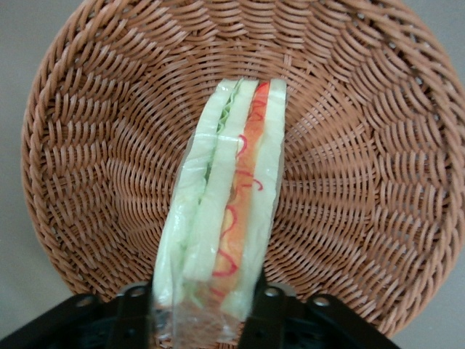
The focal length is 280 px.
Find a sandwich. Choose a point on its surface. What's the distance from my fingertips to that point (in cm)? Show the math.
Where the fingertips would meet: at (213, 268), depth: about 16.3 cm
Sandwich: at (226, 197), depth: about 14.0 cm
Forward = object depth - fingertip depth = 14.0 - 16.3 = -2.3 cm
Right of the fingertips: about 0.8 cm
Down from the fingertips: about -4.3 cm
Straight-line distance = sqrt(forward^2 + right^2 + down^2) = sqrt((-2.3)^2 + 0.8^2 + (-4.3)^2) = 4.9 cm
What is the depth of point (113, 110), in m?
0.221
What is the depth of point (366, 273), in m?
0.212
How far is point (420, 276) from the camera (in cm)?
18.2
